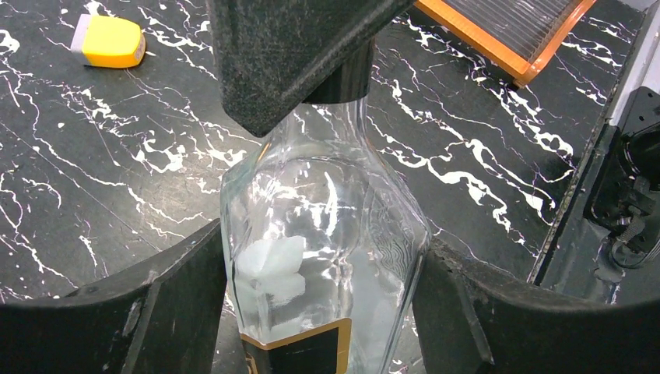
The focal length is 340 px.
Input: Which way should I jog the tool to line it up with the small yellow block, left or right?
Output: left
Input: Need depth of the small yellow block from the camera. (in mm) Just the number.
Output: 297
